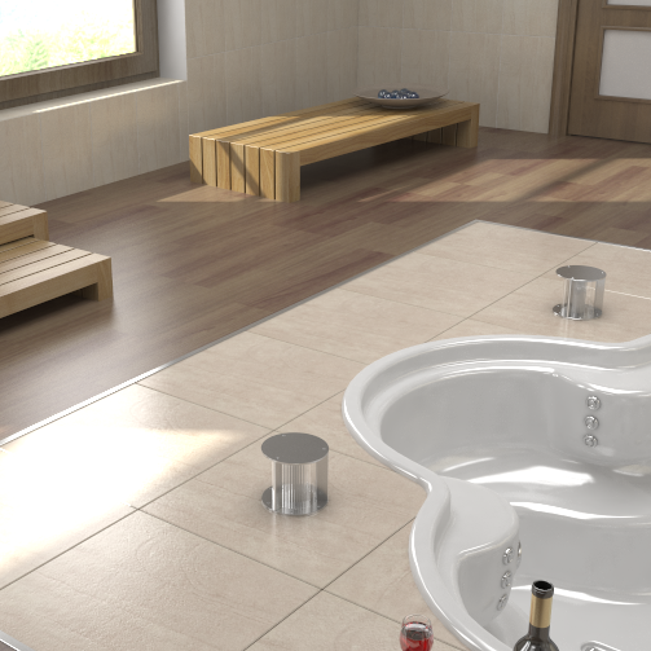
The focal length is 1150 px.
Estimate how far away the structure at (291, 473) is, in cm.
256.6
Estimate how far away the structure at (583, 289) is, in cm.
360.4
